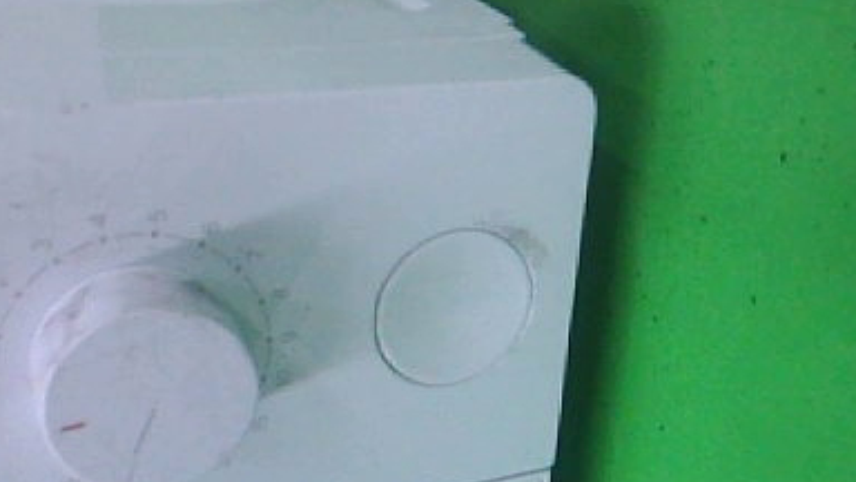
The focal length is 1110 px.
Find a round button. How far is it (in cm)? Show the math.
Location: (455, 304)
Endpoints: (393, 367), (511, 248)
Span in the image = √((511 - 393)² + (367 - 248)²) = 168 px
Real span ≈ 3.4 cm
Distance = focal length × real span / span in the image = 1110 × 3.4 / 168 = 22.5 cm
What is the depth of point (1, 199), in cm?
18.0
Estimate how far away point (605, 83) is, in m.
0.247
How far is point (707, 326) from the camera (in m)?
0.224
